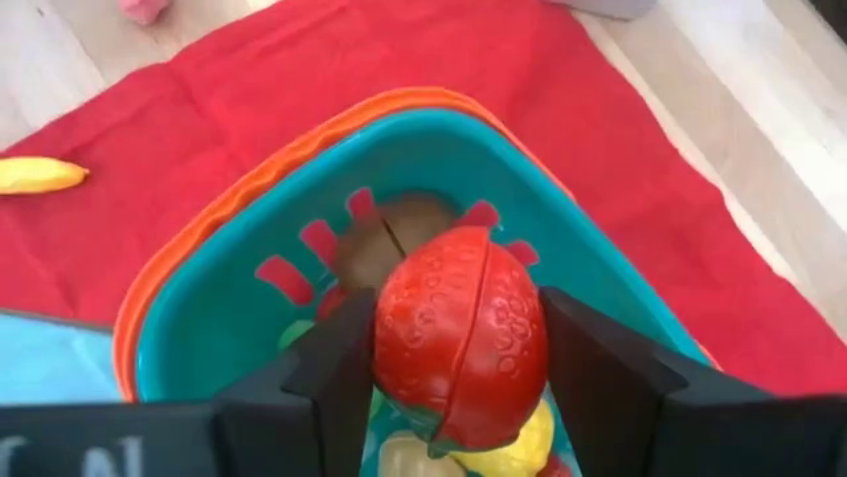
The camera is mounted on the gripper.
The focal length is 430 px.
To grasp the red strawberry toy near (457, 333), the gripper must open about 4.1 cm.
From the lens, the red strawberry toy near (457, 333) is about 8.2 cm away.
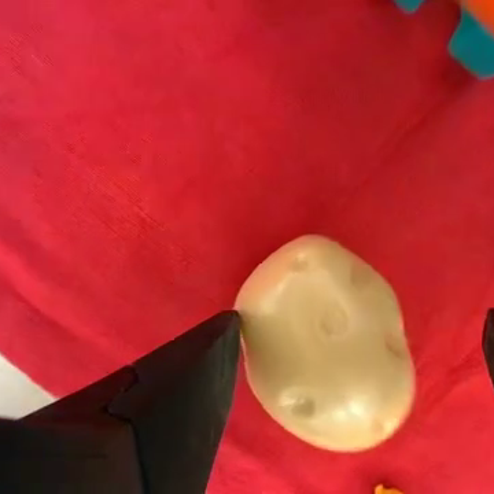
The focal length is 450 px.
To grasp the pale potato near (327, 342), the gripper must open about 4.0 cm.
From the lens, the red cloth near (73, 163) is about 11.7 cm away.
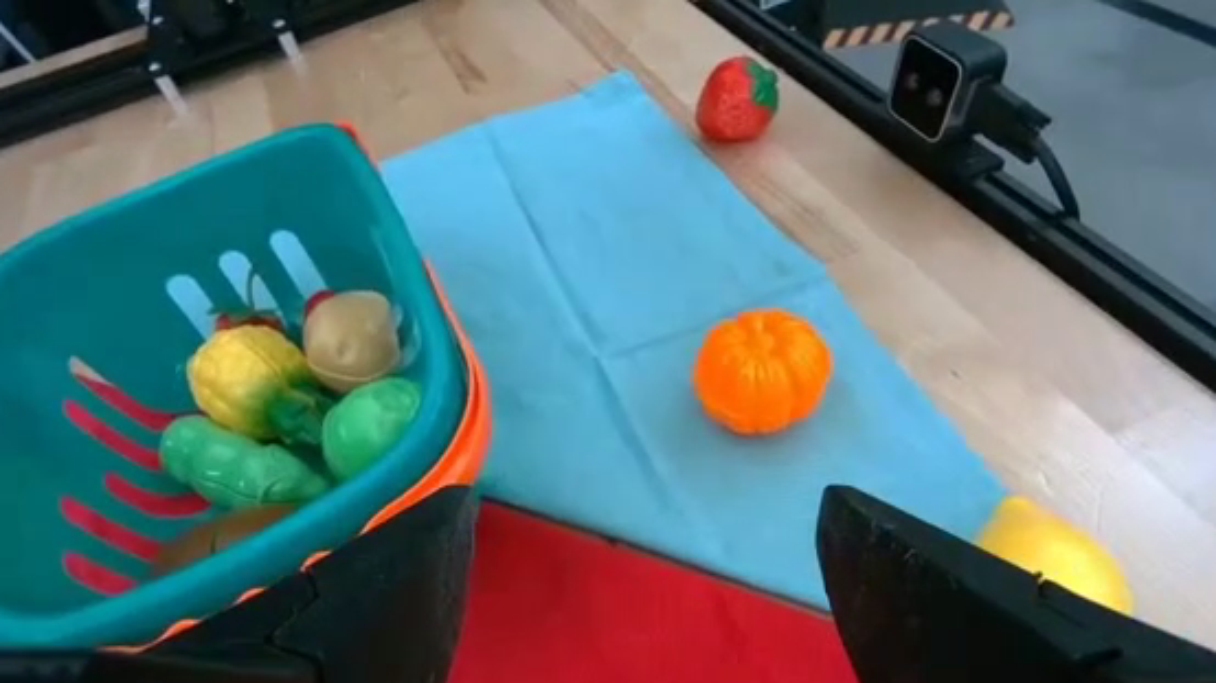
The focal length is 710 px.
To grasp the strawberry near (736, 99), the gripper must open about 4.4 cm.
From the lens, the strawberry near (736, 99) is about 39.4 cm away.
